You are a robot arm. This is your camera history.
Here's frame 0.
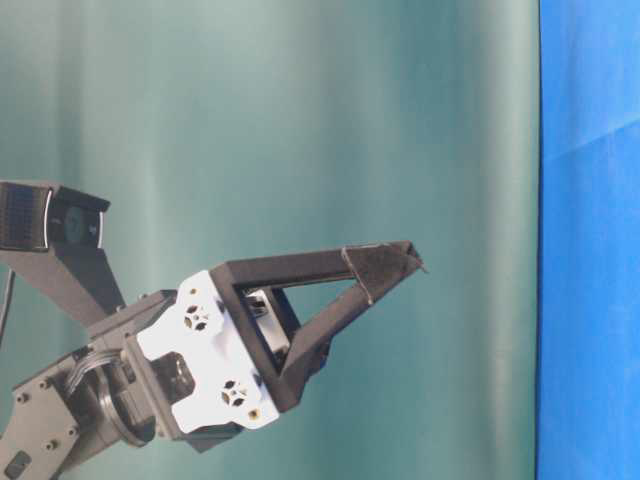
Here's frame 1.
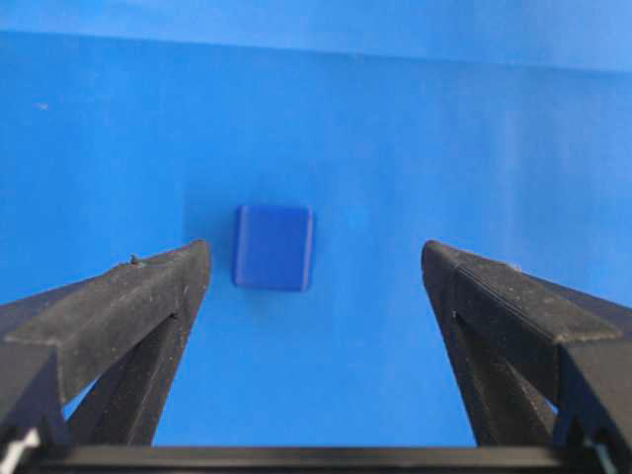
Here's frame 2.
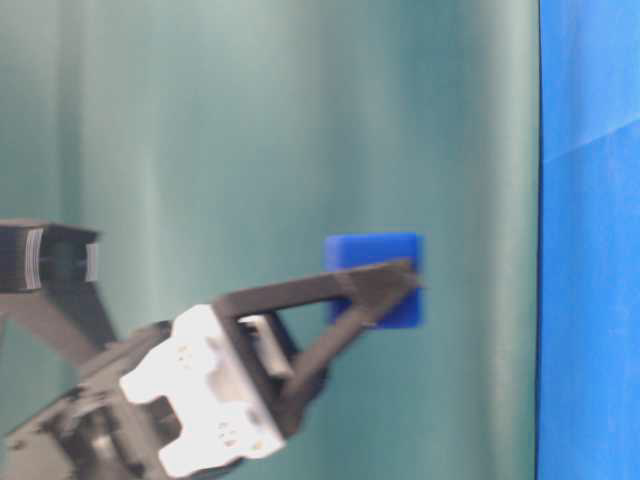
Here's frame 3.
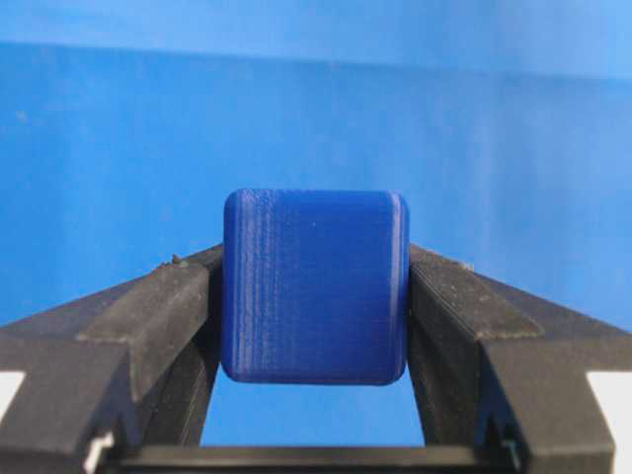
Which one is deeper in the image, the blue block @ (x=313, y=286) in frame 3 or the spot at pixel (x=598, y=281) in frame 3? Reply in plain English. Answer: The spot at pixel (x=598, y=281) in frame 3, I'd say.
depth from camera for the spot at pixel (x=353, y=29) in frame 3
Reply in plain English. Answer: The depth is 13.6 in.
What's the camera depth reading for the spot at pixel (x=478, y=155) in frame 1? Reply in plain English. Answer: Somewhere near 13.5 in.
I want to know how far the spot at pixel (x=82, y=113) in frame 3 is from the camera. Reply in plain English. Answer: Roughly 13.2 in.
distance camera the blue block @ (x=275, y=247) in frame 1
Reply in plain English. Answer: Somewhere near 11.8 in.
